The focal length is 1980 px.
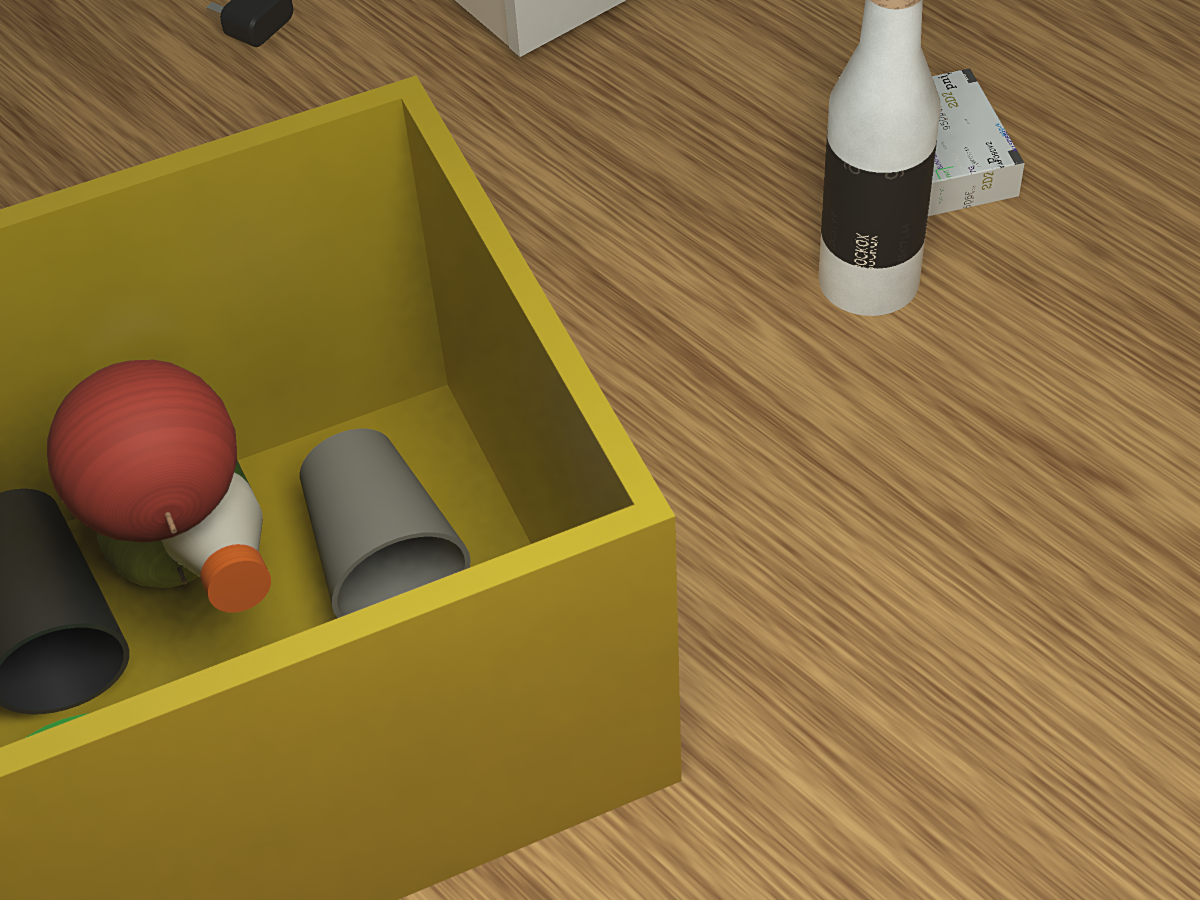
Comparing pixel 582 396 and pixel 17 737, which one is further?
pixel 17 737

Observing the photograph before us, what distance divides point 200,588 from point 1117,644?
48.1 cm

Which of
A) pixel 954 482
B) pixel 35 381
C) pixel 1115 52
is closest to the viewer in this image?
pixel 35 381

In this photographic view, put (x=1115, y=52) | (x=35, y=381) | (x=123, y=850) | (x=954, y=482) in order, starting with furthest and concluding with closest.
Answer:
(x=1115, y=52)
(x=954, y=482)
(x=35, y=381)
(x=123, y=850)

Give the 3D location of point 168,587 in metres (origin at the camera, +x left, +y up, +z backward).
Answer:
(0.231, -0.073, -1.061)

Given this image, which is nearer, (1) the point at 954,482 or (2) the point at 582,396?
(2) the point at 582,396

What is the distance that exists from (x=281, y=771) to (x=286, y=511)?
11.32 inches

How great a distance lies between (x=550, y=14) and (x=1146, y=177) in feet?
1.29

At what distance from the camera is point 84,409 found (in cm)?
86.9

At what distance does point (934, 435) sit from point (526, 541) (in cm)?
23.6

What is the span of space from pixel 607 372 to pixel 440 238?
17.6 centimetres

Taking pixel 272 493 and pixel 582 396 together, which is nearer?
pixel 582 396

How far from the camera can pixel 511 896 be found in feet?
3.10

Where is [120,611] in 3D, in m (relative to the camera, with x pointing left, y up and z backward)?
(0.254, -0.086, -1.052)

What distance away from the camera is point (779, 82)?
1.29 meters

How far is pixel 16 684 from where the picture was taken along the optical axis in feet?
3.31

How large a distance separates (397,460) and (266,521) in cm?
9.7

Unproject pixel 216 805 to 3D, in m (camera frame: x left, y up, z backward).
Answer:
(0.158, -0.147, -0.820)

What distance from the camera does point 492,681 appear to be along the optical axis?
83.9cm

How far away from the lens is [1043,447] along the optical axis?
1.10m

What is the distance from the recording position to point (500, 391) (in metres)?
1.00

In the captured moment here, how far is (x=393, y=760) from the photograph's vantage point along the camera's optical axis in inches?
33.56

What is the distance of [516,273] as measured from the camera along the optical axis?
0.89m
